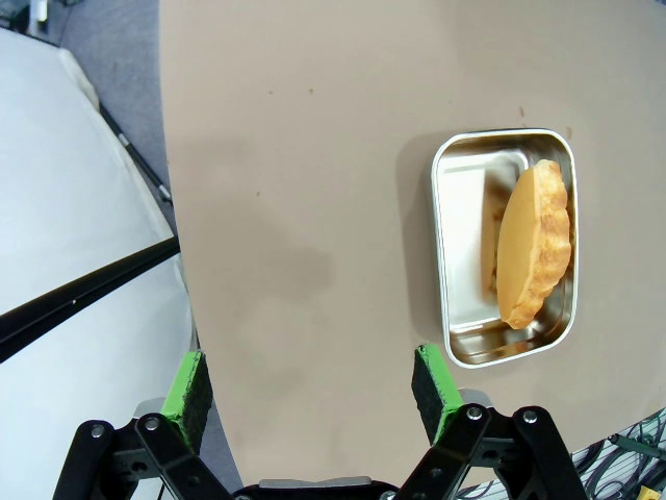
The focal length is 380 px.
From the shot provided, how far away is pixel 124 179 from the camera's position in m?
1.061

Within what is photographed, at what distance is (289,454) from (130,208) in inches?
35.76

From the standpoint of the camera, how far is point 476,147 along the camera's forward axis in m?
0.296

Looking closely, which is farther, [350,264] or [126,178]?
[126,178]

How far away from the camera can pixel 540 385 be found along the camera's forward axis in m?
0.355

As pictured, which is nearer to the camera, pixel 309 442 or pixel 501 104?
pixel 501 104

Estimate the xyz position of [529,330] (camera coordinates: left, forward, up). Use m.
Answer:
(-0.199, 0.327, -0.071)

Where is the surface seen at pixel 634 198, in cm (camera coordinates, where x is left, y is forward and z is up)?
(-33.6, 30.9, 6.5)

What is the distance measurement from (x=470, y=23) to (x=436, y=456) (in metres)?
0.339

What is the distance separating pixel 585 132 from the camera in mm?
295

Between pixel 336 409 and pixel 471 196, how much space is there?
23.9 centimetres

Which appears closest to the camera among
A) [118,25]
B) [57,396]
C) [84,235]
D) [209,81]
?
[209,81]

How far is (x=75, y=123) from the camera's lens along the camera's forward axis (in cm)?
92.5

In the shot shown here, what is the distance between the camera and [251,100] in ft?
0.955

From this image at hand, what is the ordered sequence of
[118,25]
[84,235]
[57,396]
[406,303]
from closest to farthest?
[406,303], [57,396], [84,235], [118,25]

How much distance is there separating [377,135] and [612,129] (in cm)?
25.6

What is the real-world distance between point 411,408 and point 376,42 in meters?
0.345

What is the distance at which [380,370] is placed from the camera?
1.132ft

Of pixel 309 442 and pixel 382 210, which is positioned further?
pixel 309 442

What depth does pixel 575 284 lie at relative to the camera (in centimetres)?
28.9

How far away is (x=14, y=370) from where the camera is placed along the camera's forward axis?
0.488 meters

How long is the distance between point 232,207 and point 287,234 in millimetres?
52

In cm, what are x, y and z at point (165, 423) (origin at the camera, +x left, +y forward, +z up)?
(4.4, 9.1, -4.6)
